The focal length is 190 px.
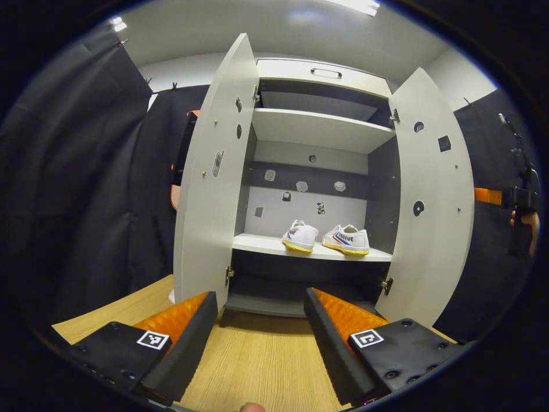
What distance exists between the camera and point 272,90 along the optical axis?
595 millimetres

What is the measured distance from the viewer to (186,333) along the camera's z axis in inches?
2.86

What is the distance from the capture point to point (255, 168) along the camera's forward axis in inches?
30.22

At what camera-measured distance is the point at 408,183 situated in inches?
16.34

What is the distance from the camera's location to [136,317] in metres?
0.39

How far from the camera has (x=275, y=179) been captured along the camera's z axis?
76.4 centimetres

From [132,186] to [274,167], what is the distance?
2.474 ft

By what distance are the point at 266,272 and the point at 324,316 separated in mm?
655

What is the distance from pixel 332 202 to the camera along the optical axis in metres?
0.75

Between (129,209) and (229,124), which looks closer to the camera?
(229,124)

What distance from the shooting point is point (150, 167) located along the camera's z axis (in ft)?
2.85

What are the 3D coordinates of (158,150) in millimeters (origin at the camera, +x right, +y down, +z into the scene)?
(-665, -370, 887)

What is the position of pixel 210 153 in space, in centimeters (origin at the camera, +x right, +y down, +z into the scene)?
(-9.8, -9.5, 27.0)

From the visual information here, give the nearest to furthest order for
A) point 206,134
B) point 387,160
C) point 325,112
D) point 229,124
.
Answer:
1. point 206,134
2. point 229,124
3. point 387,160
4. point 325,112

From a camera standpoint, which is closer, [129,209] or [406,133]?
[406,133]

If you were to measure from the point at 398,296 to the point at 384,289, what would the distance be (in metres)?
0.08

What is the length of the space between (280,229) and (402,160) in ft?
1.78

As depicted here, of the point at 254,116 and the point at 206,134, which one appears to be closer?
the point at 206,134

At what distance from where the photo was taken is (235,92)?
31.7 cm

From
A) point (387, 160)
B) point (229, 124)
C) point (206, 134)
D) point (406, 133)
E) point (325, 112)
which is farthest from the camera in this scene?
point (325, 112)

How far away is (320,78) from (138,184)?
1025 millimetres

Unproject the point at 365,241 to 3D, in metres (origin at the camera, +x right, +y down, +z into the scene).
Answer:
(0.231, 0.099, 0.423)

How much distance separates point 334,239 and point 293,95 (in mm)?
622
